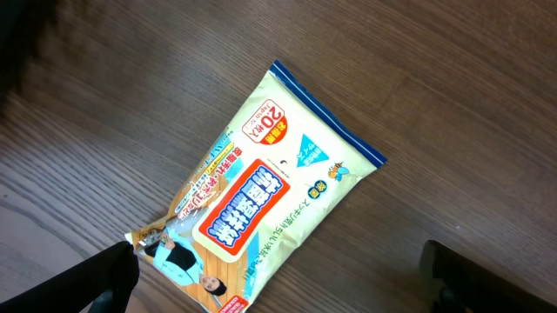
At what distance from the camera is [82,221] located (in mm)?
298

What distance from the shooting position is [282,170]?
25.6 centimetres

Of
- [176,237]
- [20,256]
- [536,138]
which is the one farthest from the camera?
[20,256]

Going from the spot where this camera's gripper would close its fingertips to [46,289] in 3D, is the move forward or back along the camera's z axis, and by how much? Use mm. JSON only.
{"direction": "back", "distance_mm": 31}

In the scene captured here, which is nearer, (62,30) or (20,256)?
(62,30)

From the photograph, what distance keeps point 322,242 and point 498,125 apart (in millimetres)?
207

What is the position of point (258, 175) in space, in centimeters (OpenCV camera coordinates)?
(-1.7, 1.6, 25.4)

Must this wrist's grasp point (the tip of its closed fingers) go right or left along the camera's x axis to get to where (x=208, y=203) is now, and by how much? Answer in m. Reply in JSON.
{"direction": "left", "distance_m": 0.059}

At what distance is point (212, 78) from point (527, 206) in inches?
13.33

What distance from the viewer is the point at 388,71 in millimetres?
269

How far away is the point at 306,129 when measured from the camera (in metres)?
0.257

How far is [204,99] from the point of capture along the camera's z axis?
278 mm

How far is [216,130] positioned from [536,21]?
1.041 ft

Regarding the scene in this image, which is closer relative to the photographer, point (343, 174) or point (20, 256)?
point (343, 174)

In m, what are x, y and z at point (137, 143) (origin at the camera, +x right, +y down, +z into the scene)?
(-0.142, -0.014, 0.286)

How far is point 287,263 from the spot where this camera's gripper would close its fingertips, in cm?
21.4

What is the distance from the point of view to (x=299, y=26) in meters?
0.267

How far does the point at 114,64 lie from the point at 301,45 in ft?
0.608

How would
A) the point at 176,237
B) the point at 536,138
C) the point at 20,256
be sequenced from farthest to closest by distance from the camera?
the point at 20,256 → the point at 536,138 → the point at 176,237

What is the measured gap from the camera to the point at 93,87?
28.1cm

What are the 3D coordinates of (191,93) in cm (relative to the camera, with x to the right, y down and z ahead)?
(-8.5, -6.3, 27.8)

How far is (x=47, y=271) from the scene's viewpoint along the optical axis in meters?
0.306

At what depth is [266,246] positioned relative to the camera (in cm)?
25.1

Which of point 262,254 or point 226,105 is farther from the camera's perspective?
point 226,105

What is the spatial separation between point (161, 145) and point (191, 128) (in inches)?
1.43

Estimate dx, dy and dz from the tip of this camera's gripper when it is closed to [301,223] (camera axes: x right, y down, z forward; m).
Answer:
(0.023, 0.027, 0.165)

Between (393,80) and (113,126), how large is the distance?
28.1cm
